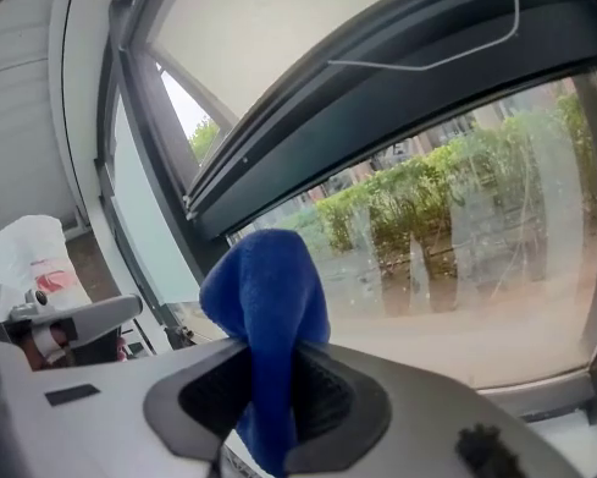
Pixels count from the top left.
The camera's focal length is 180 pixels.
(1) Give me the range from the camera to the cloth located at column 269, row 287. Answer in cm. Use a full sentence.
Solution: The camera sees the cloth located at column 269, row 287 at a depth of 9.3 cm.
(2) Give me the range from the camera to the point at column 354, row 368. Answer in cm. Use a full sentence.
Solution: The camera sees the point at column 354, row 368 at a depth of 6.6 cm.
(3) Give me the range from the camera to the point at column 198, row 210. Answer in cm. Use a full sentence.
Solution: The camera sees the point at column 198, row 210 at a depth of 40.1 cm.
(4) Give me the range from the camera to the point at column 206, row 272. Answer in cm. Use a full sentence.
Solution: The camera sees the point at column 206, row 272 at a depth of 44.8 cm.
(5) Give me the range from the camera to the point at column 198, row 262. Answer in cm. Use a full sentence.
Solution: The camera sees the point at column 198, row 262 at a depth of 43.6 cm.
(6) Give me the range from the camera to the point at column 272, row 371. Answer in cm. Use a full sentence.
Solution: The camera sees the point at column 272, row 371 at a depth of 8.0 cm.
